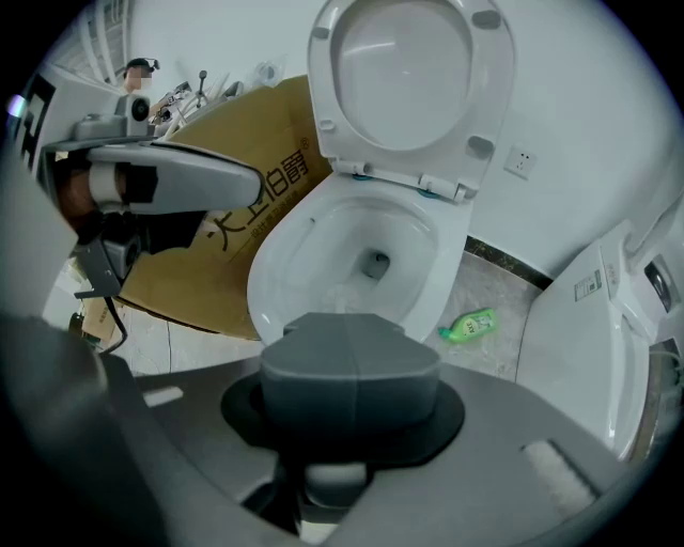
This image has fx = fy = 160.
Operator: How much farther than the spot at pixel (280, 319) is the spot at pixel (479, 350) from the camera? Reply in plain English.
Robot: The range offset of the spot at pixel (479, 350) beyond the spot at pixel (280, 319) is 19.7 cm.
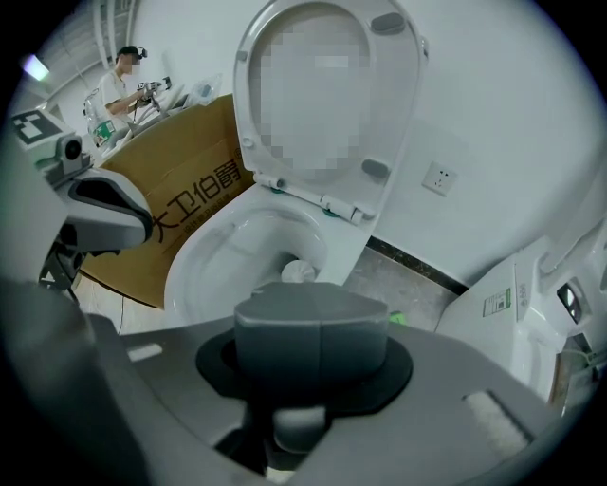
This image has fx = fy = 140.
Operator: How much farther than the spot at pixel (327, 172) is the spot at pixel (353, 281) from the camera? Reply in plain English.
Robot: The range offset of the spot at pixel (353, 281) beyond the spot at pixel (327, 172) is 37.5 cm.
